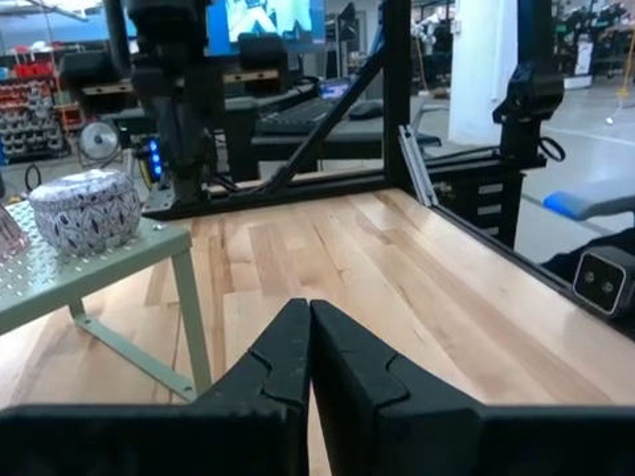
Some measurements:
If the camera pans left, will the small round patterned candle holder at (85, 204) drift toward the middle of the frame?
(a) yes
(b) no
a
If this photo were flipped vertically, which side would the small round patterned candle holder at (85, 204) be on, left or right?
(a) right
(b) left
b
